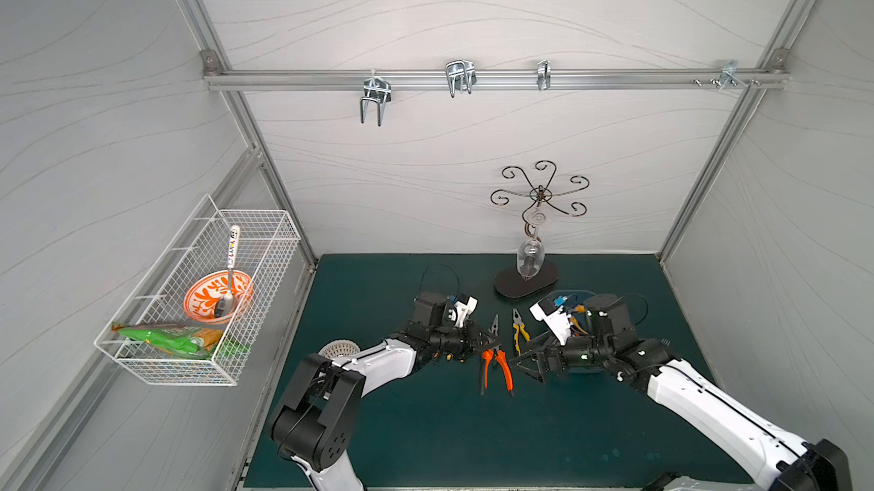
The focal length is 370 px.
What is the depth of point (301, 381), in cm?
49.9
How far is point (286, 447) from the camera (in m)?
0.48
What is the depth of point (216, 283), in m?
0.70
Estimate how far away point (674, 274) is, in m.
1.26
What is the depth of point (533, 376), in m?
0.69
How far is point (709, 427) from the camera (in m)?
0.50
